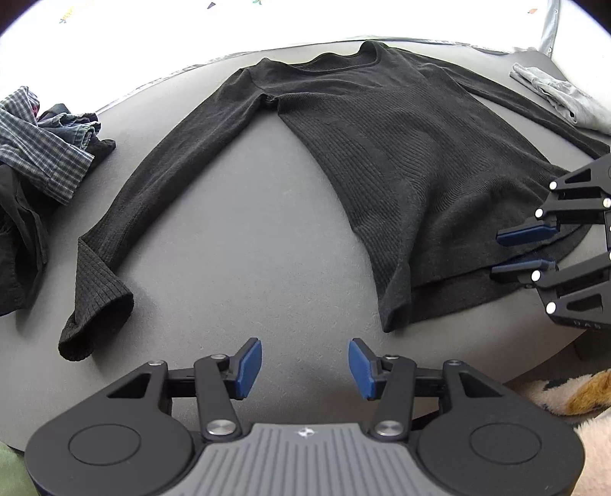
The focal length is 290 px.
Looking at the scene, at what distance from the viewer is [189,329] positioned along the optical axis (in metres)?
0.201

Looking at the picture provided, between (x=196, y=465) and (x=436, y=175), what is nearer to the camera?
(x=196, y=465)

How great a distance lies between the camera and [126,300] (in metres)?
0.200

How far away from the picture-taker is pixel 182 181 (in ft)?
0.899

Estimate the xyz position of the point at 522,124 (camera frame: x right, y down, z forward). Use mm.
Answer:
(357, -250, 317)

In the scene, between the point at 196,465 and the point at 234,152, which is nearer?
the point at 196,465

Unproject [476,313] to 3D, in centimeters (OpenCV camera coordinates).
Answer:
(12.7, 2.7, 18.5)

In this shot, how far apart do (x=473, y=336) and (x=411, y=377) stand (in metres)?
0.125

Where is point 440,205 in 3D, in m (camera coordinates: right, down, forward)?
(0.119, -0.062, 0.226)

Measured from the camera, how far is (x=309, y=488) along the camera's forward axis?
4.3 cm

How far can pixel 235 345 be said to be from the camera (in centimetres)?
19.2

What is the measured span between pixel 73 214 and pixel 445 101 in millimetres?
553

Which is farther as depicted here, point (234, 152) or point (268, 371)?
point (234, 152)

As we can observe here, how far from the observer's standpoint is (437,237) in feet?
0.663

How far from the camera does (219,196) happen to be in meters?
0.266

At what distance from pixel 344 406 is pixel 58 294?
0.316m

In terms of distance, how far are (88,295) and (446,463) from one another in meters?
0.254

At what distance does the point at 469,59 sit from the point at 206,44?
2.105ft

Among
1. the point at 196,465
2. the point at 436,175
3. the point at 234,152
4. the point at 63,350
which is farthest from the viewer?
the point at 234,152

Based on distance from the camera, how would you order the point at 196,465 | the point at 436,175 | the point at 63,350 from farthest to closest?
the point at 436,175 → the point at 63,350 → the point at 196,465

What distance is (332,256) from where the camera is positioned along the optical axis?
0.220 meters

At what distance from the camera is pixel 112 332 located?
0.653 feet

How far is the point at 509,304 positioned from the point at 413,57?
0.525 m
